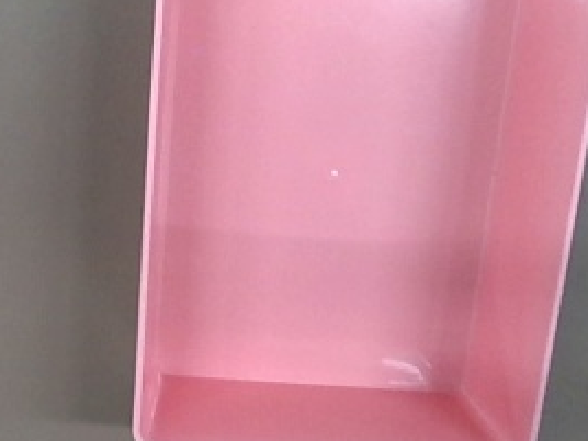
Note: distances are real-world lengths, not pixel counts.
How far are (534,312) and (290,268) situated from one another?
156 millimetres

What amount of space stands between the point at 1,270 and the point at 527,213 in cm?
34.5

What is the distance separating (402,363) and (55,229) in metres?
0.261

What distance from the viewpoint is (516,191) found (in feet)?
1.878

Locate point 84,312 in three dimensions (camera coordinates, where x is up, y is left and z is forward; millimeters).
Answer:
(-65, 147, 581)

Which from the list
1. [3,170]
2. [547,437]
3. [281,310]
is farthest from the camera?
[547,437]

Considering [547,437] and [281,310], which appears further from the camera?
[547,437]

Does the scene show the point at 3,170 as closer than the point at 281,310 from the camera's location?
Yes

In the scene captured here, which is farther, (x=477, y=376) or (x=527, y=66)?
(x=477, y=376)

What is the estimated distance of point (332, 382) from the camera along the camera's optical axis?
2.018ft

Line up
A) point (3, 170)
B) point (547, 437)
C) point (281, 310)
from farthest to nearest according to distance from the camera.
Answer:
point (547, 437) → point (281, 310) → point (3, 170)

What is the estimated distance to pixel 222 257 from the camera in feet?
1.921

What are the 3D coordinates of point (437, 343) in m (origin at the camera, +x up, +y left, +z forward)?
(-0.086, -0.098, 0.619)

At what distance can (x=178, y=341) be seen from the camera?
23.35 inches

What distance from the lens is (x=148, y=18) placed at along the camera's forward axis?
21.53 inches

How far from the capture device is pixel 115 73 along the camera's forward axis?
551 millimetres

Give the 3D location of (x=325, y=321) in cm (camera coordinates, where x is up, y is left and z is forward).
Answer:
(-7.1, -2.0, 60.5)

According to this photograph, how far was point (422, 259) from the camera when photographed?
23.83 inches

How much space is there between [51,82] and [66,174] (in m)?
0.062

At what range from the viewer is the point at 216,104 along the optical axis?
0.564 metres

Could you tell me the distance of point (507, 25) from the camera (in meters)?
0.581

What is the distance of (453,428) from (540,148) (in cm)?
18.7

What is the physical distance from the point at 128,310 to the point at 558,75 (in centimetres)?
31.0
